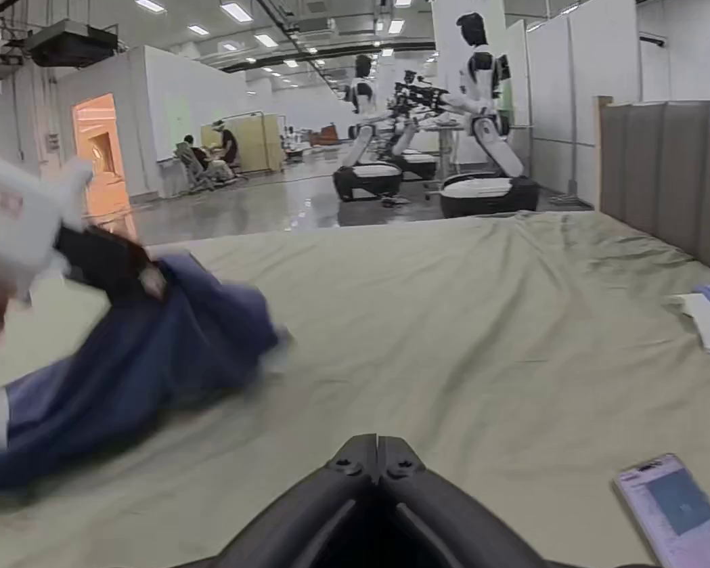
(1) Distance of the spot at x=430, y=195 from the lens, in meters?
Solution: about 4.01 m
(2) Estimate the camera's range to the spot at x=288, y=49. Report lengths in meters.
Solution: about 7.49 m
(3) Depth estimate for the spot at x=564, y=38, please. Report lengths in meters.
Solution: about 2.67 m
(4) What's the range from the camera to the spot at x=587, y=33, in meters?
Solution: about 2.27 m
